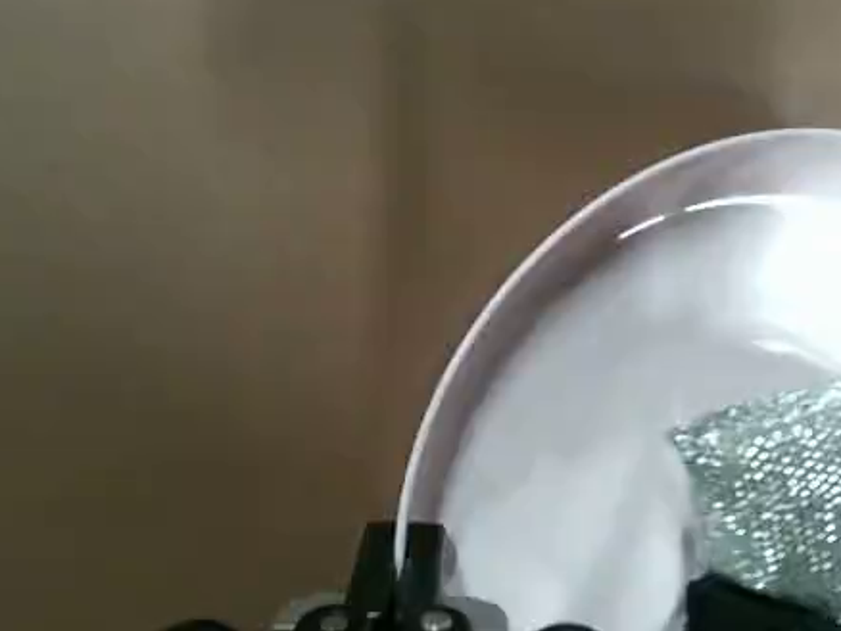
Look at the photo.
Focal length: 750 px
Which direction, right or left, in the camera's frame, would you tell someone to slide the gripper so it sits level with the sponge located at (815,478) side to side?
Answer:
right
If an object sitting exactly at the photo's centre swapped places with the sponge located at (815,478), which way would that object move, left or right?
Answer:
right
